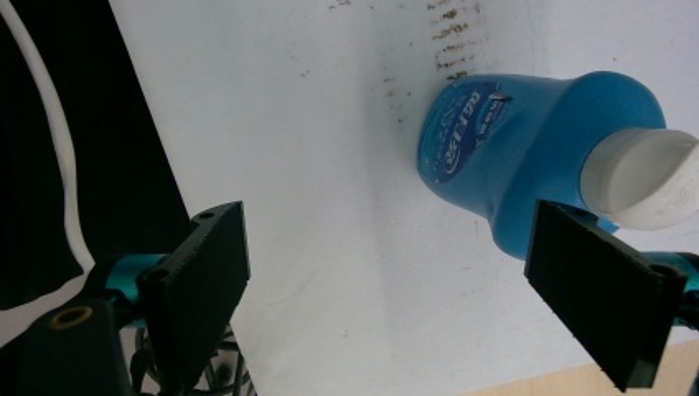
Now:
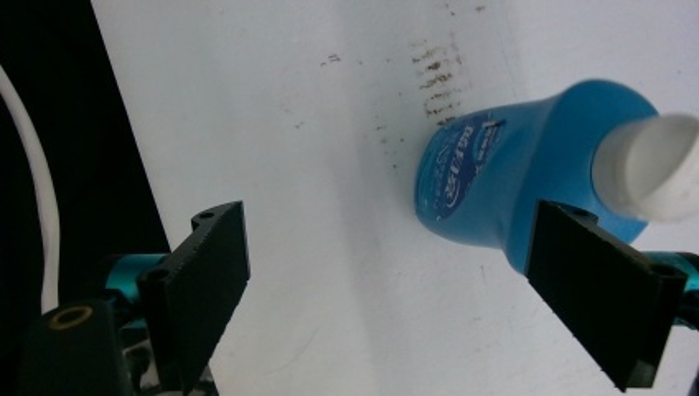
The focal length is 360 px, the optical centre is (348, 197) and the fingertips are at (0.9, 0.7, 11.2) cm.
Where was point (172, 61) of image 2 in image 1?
out of view
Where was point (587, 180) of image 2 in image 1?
[576, 181]
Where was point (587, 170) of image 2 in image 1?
[577, 172]
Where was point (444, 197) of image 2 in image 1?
[444, 161]
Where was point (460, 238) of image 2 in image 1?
[455, 202]
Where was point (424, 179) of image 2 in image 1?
[428, 137]
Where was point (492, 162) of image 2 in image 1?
[492, 140]
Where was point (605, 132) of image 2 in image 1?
[604, 136]
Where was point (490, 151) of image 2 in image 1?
[492, 127]
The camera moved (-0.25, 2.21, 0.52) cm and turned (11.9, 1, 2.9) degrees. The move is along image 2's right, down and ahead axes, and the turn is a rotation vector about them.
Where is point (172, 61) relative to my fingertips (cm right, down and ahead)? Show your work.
Match in image 1: out of view, so can't triangulate
Depth ~ 26.8 cm
Right of the camera ~ -13.3 cm
Down from the camera ~ -10.2 cm
From the fingertips = (right, down, depth) - fingertips = (-13.3, -10.2, 26.8) - (0.9, 0.7, 11.2) = (-14.2, -10.9, 15.6) cm
Between the fingers? no
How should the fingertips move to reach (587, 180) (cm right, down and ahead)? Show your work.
Match in image 1: (576, 181)
Lens distortion: small
With the camera's turn undone = (576, 181) rotated by (-11.9, -1, -2.9) degrees = (570, 245)
Parallax in y = 245 - 180 = 65 px
Pixels from centre = 245 - 197 = 48 px
Depth = (focal length * move down - pixels from centre * move ahead) / parallax = (360 * 2.21 - 48 * 0.52) / 65 = (795.6 - 24.96) / 65 = 770.64 / 65 = 11.9 cm
Right of the camera = (x - centre x) * depth / focal length = (587 - 348) * 11.9 / 360 = 7.9 cm
Down from the camera = (y - centre y) * depth / focal length = (180 - 197) * 11.9 / 360 = -0.6 cm
From the fingertips = (right, down, depth) - fingertips = (7.9, -0.6, 11.9) - (0.9, 0.7, 11.2) = (7.0, -1.3, 0.7) cm
Between the fingers? no
